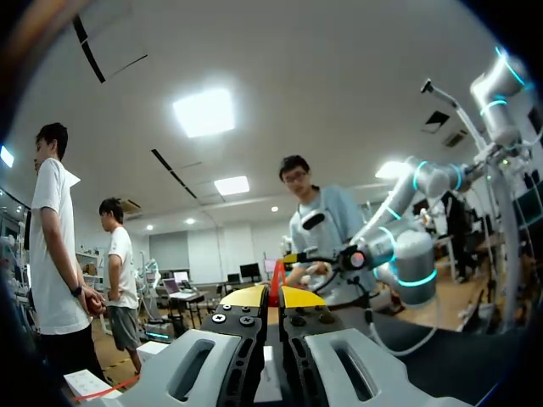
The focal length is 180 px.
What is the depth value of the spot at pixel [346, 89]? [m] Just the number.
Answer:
1.58
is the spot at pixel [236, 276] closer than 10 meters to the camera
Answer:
Yes.
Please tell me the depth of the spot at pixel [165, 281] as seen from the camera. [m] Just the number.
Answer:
1.97
